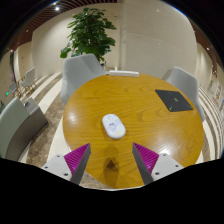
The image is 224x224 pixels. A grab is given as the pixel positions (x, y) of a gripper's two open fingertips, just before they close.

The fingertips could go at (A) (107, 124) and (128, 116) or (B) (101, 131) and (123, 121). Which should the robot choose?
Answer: B

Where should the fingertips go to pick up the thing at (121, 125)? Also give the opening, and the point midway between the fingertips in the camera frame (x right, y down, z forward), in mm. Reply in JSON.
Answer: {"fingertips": [[102, 130], [123, 123]], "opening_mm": 79, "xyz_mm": [4, 52, 295]}

